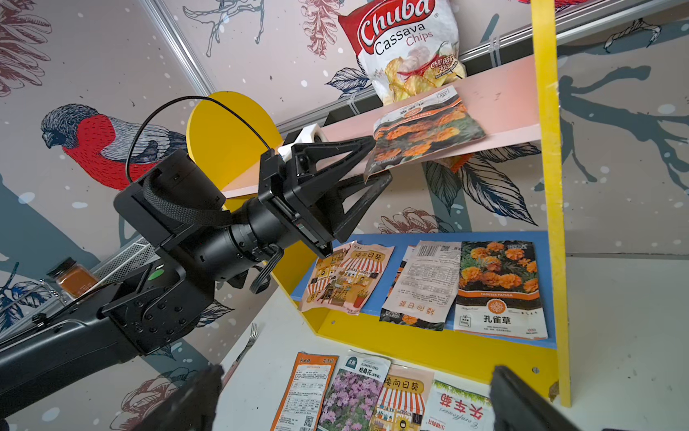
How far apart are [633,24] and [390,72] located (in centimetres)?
34.6

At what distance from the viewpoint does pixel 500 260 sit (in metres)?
0.44

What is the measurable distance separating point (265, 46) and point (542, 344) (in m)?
0.77

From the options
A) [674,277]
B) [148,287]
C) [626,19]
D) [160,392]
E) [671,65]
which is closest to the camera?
[148,287]

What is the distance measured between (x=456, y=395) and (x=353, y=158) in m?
0.43

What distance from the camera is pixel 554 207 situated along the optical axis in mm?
239

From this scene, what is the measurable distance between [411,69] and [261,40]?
42.3 centimetres

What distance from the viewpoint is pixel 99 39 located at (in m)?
0.66

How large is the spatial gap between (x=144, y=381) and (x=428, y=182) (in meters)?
0.85

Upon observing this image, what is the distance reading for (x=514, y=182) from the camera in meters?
0.60

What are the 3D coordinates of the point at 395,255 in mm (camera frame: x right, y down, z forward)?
(108, 78, 572)

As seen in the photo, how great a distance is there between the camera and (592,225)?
0.56m

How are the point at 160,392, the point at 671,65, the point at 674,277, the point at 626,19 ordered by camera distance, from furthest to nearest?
1. the point at 160,392
2. the point at 674,277
3. the point at 671,65
4. the point at 626,19

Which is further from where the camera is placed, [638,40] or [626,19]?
[638,40]

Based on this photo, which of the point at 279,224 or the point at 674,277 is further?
the point at 674,277

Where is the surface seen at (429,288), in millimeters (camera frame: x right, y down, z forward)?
(145, 116, 463)

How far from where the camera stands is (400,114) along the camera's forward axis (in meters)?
0.36

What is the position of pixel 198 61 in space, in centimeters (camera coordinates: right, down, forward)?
(-40.6, -40.1, 78.9)

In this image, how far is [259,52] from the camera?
695 millimetres

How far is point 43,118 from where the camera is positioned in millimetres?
587

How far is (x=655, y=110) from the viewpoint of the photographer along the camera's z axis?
0.43 m

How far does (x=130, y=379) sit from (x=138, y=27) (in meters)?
0.81

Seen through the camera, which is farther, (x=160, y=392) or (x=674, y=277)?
(x=160, y=392)
